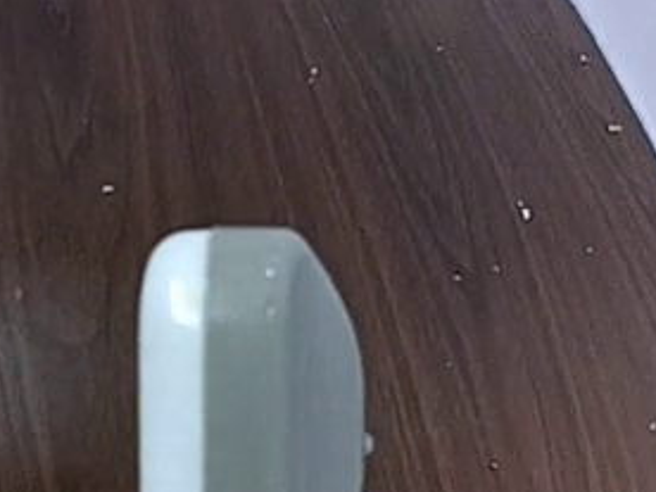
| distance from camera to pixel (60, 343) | 0.28 meters |
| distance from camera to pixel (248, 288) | 0.07 meters |
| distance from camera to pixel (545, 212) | 0.46 meters |
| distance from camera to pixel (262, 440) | 0.07 meters |
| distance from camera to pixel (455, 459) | 0.34 meters |
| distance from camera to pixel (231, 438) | 0.07 meters |
